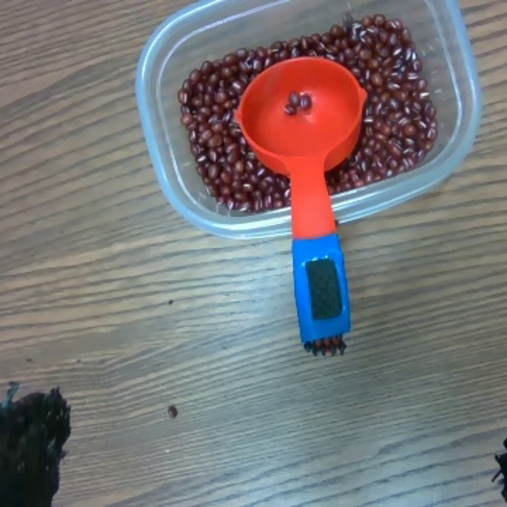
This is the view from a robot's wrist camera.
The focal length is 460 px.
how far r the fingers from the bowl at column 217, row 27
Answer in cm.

20.1 centimetres

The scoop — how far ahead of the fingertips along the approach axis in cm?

18.6 centimetres

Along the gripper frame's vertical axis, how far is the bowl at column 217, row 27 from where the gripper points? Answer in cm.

up 7.8 centimetres

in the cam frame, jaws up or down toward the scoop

up

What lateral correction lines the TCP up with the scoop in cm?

right 0.4 centimetres

